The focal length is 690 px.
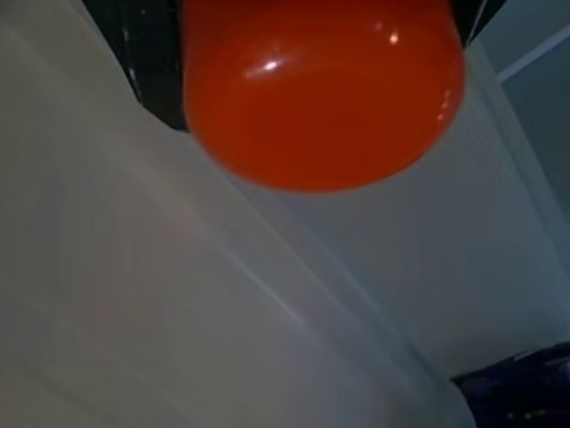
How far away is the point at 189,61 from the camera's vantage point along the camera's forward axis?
2.66 inches

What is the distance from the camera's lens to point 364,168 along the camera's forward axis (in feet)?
0.248

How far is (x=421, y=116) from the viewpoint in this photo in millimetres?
69

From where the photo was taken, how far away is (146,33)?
7.7cm

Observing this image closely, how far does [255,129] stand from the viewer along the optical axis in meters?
0.069

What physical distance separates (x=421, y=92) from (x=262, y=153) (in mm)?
17

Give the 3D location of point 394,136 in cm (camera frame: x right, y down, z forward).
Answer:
(1.1, -0.8, 7.1)

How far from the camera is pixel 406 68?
64mm

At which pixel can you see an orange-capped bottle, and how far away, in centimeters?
(319, 11), 6.2 centimeters

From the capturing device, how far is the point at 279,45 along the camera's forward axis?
0.207ft

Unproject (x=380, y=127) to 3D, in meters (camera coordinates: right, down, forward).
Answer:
(0.009, -0.009, 0.070)

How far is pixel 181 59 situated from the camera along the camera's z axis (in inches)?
2.88
